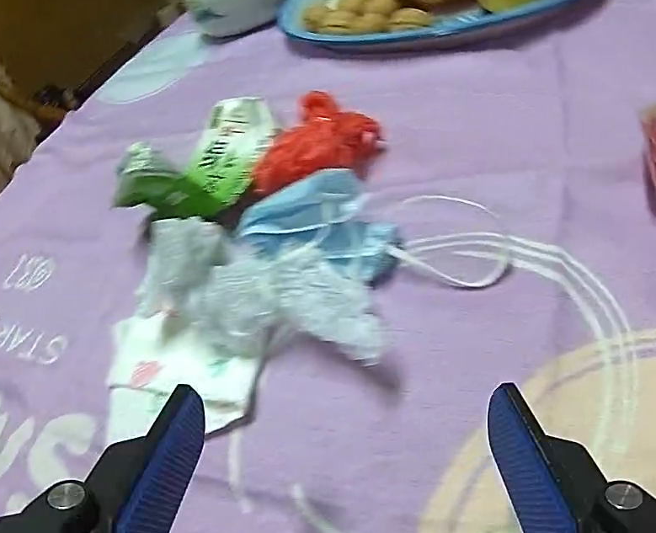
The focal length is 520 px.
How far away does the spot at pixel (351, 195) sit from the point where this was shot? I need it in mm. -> 230 mm
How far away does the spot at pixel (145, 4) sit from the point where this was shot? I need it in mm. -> 2176 mm
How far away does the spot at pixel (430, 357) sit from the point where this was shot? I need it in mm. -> 193 mm
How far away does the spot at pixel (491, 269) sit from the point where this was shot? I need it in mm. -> 211 mm
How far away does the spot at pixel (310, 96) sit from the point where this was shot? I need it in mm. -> 272 mm
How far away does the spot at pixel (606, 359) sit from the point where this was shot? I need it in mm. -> 165 mm
